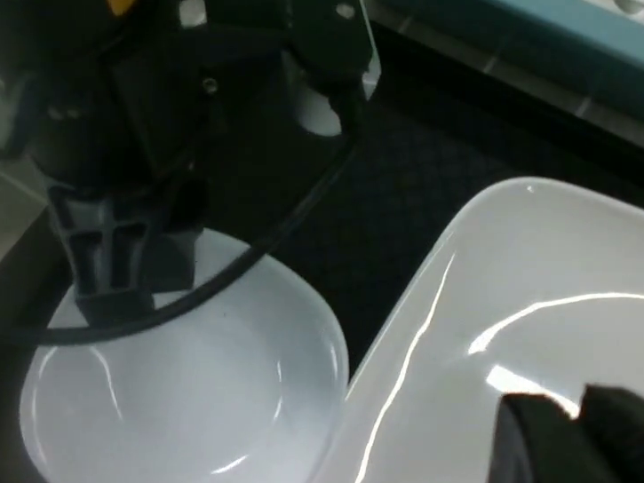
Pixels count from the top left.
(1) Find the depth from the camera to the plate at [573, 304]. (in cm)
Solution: Close to 34.6 centimeters.
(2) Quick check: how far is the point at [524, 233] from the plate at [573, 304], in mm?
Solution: It comes to 36 millimeters.
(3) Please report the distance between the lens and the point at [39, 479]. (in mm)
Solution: Somewhere near 346 millimeters.
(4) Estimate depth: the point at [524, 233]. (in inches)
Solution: 13.9 inches or so.
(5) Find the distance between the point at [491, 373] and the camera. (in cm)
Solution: It's about 34.0 centimeters away.
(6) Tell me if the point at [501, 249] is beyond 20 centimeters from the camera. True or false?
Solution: True.
